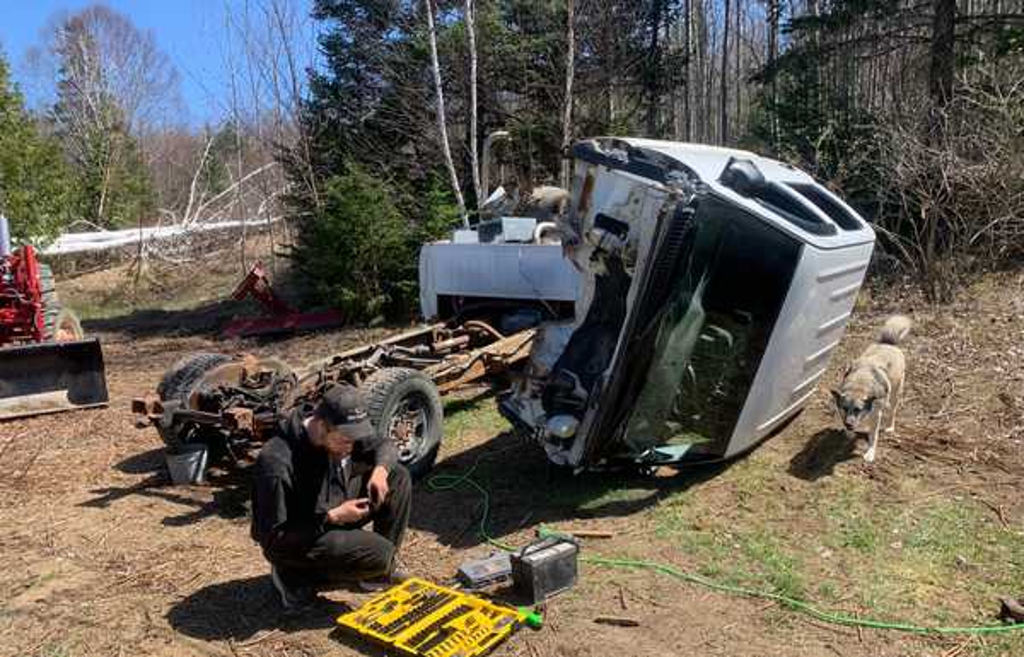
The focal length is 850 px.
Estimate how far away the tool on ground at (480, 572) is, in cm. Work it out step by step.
Edges: (456, 578), (511, 564)
Actual size ~ 30.3 cm
Size in pixels = sqrt((511 - 456)**2 + (578 - 564)**2) = 57 px
Distance from the camera = focal length * actual size / size in pixels = 850 * 30.3 / 57 = 451.8 cm
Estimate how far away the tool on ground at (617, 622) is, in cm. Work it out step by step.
Edges: (593, 620), (640, 623)
Actual size ~ 23.1 cm
Size in pixels = sqrt((640 - 593)**2 + (623 - 620)**2) = 47 px
Distance from the camera = focal length * actual size / size in pixels = 850 * 23.1 / 47 = 417.8 cm
